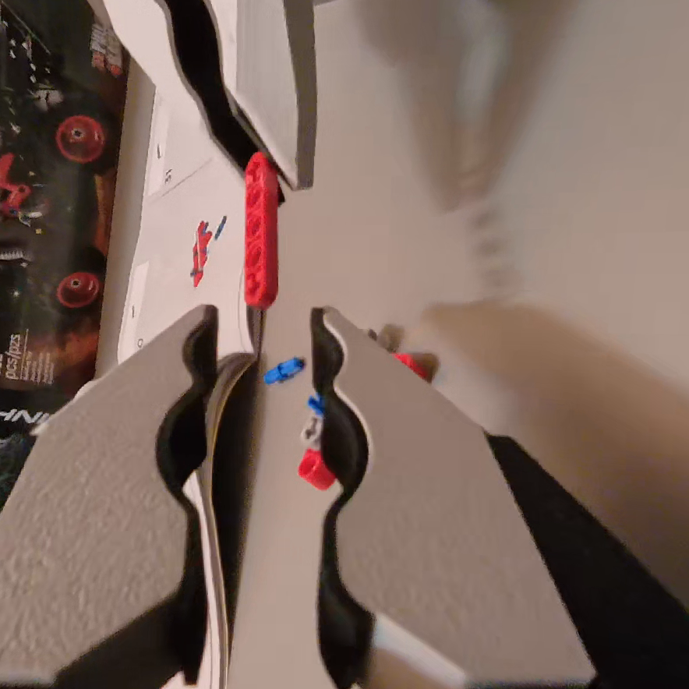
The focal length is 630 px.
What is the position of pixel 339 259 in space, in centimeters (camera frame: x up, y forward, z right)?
(2.7, 21.0, -0.4)

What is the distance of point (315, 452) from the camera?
0.554ft

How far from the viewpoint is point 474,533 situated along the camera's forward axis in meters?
0.08

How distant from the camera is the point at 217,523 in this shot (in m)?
0.23

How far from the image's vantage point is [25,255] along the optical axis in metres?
0.35

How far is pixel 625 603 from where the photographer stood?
2.92 inches

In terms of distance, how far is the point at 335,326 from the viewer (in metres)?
0.12

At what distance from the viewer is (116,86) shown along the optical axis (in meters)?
0.41

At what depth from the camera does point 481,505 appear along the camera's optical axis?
0.09 m

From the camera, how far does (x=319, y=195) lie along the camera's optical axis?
225mm
